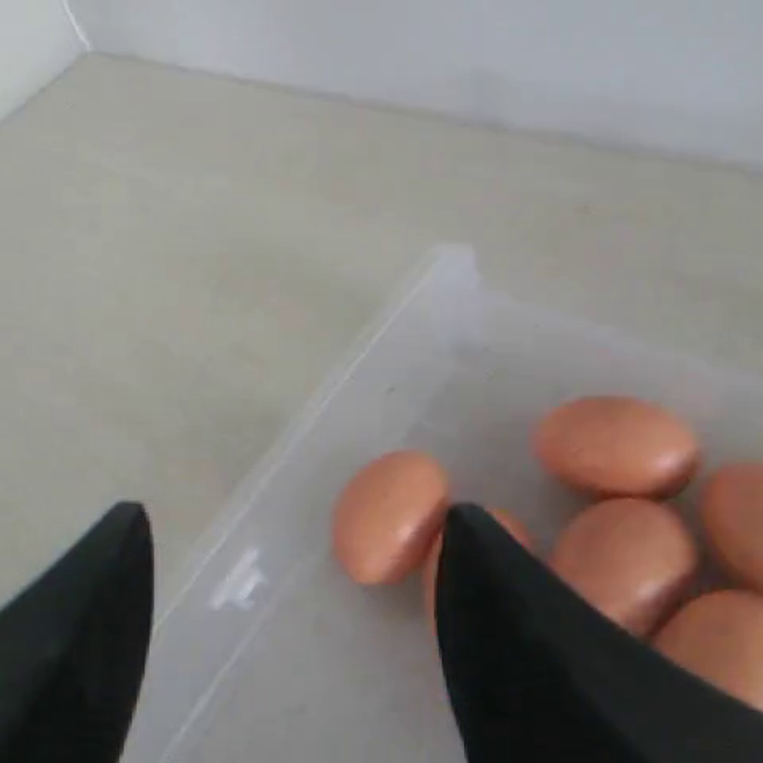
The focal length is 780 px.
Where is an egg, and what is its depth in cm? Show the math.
Pixel: (611, 445)
Edges: (613, 495), (618, 397)
Span in the image = √((618 − 613)² + (495 − 397)²) = 98 px
Physical span ≈ 3.7 cm
Depth = focal length × physical span / span in the image = 780 × 3.7 / 98 = 29.4 cm
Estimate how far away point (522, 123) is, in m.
0.497
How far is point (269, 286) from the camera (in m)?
0.480
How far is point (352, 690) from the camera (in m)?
0.310
